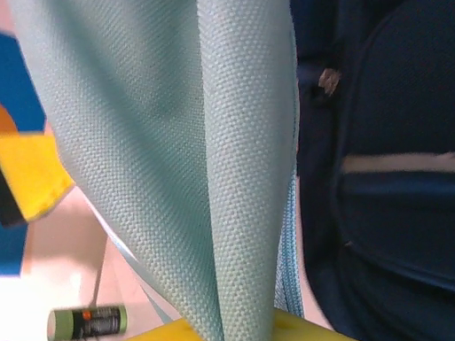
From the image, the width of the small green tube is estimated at 4 centimeters.
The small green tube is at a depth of 52 centimeters.
